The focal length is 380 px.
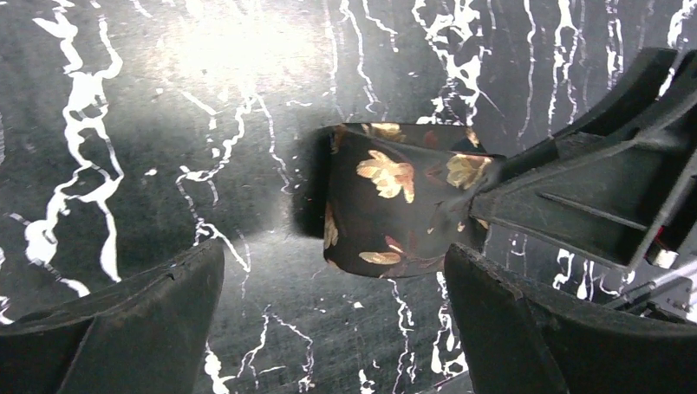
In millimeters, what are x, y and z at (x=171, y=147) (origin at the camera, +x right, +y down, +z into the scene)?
(-88, -25, 184)

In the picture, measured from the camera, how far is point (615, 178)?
0.595 feet

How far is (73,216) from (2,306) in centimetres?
5.2

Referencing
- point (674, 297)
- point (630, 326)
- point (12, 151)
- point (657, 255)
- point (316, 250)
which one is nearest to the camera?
point (630, 326)

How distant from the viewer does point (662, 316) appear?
40.5 cm

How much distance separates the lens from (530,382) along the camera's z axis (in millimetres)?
83

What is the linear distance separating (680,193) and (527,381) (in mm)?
150

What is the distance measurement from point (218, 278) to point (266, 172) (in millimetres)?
80

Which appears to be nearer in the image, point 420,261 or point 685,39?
point 420,261

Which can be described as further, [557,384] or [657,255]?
[657,255]

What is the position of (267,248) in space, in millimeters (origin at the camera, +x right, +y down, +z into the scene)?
(-47, 30, 217)

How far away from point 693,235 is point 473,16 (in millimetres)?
173

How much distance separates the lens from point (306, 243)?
0.227m

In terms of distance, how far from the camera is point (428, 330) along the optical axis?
0.288 meters

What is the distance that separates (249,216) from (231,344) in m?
0.079

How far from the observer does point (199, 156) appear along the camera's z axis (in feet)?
0.626

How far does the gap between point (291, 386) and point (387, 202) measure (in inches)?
5.80

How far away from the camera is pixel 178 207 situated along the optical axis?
0.626 feet

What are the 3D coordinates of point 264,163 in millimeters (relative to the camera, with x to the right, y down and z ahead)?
(-46, -19, 207)

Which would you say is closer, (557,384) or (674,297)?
(557,384)

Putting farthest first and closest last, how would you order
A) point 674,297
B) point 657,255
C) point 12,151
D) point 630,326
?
point 674,297 → point 657,255 → point 12,151 → point 630,326

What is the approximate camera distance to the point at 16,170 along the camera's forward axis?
158mm

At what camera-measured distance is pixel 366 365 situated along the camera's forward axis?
26.8 cm
